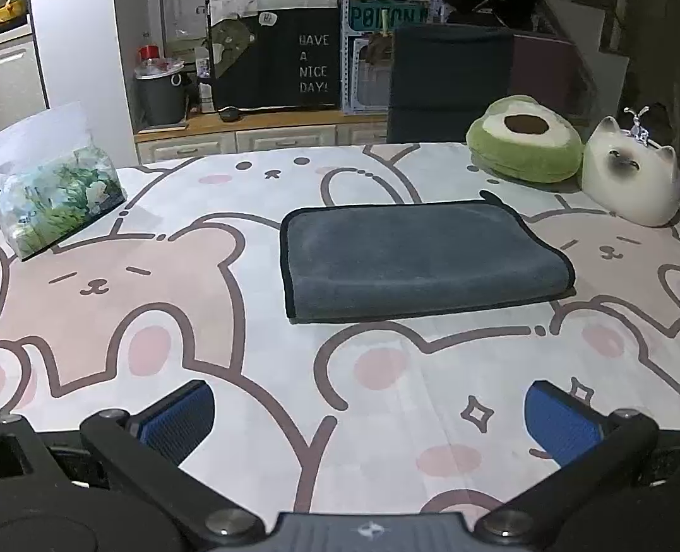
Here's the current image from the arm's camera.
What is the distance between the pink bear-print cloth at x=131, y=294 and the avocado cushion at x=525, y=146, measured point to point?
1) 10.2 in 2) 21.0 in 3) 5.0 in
2
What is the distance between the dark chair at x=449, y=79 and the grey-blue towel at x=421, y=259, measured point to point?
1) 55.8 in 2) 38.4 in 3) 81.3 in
2
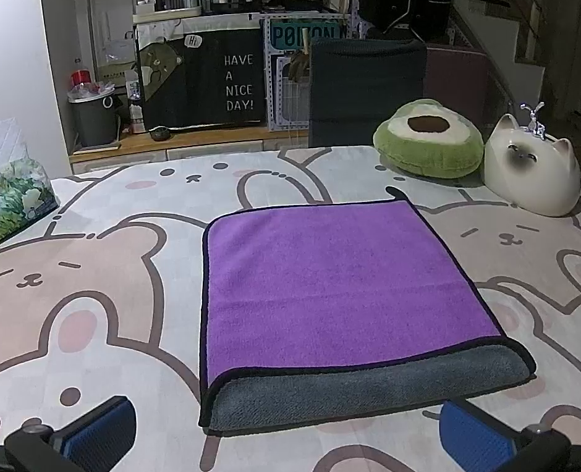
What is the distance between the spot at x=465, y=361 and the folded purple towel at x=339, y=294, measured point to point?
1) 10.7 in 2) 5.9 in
2
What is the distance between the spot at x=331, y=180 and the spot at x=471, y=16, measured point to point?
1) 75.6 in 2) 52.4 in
1
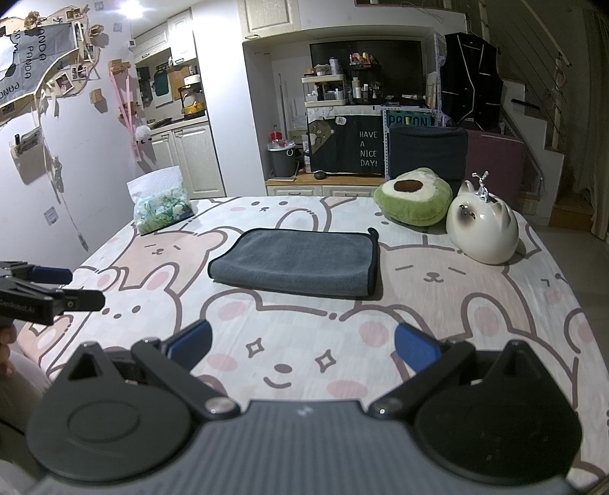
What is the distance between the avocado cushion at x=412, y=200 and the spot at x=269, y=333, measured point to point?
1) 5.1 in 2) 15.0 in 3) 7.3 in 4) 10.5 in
2
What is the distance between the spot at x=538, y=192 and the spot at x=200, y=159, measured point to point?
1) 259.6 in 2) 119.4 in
2
